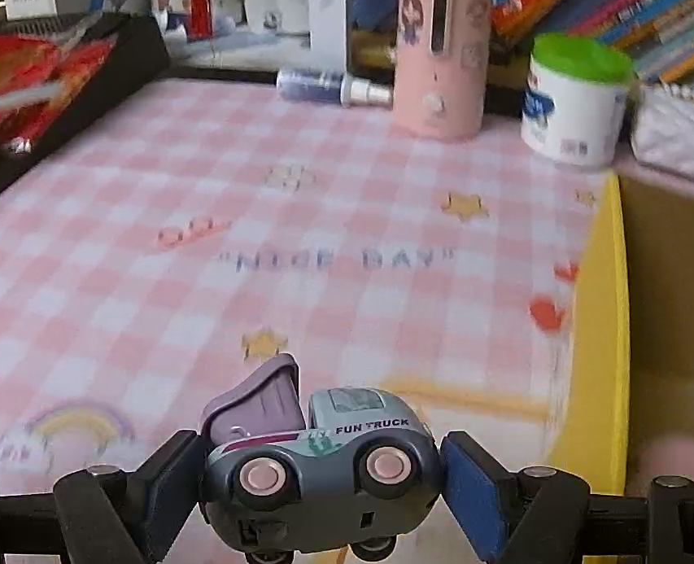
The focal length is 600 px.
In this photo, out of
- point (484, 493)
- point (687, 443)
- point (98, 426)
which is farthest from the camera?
point (98, 426)

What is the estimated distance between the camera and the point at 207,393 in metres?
0.319

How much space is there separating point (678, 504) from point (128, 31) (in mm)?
715

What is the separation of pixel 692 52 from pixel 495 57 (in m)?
0.231

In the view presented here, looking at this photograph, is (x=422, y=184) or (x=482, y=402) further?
(x=422, y=184)

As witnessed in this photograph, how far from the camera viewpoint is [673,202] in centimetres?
26.4

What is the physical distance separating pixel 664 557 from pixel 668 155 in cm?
53.4

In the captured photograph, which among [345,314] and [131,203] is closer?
[345,314]

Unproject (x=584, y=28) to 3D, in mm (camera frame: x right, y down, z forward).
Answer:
(264, -279, 596)

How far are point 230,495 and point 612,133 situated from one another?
492 mm

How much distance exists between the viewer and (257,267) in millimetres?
403

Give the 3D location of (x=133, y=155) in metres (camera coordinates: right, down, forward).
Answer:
(-0.195, -0.117, 0.530)

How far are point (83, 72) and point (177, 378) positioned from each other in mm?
389

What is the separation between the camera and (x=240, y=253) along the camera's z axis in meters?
0.414

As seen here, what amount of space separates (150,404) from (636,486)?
0.801 ft

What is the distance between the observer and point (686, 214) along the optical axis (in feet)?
0.872

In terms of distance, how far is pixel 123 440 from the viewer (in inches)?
11.49

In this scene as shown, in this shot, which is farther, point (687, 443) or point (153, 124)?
point (153, 124)

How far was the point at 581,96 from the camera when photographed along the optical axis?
0.474 m

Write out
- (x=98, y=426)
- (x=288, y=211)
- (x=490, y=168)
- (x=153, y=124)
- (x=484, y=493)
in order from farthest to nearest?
(x=153, y=124) > (x=490, y=168) > (x=288, y=211) > (x=98, y=426) > (x=484, y=493)

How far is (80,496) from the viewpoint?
0.270ft

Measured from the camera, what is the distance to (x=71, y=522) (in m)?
0.074

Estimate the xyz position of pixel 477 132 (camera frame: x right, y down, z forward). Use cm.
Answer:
(12.5, -14.4, 56.5)
